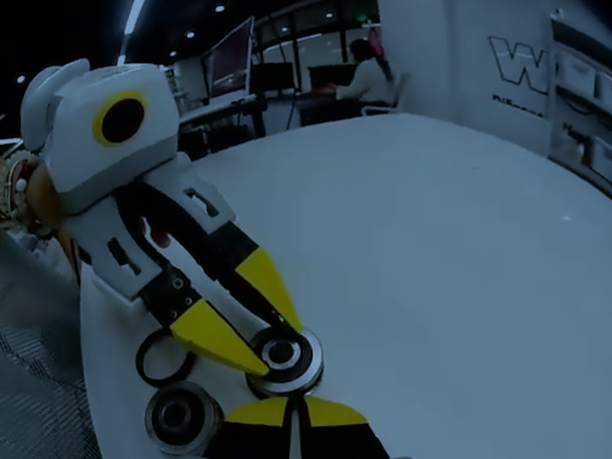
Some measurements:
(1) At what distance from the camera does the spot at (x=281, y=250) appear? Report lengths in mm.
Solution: 223
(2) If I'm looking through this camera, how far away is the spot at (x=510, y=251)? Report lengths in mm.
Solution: 197
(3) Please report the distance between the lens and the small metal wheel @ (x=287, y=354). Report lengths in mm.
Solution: 116
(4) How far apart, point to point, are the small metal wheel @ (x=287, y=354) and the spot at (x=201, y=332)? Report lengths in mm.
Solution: 45
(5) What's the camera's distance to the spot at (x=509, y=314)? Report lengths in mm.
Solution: 139
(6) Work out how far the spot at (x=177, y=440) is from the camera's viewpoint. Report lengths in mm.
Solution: 76
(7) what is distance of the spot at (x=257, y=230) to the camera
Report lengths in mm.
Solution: 254
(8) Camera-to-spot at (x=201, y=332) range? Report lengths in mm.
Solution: 96
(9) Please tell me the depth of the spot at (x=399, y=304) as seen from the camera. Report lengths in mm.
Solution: 160
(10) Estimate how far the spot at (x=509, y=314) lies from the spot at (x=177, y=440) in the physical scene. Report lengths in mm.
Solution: 223
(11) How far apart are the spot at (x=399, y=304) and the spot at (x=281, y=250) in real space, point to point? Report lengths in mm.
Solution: 110
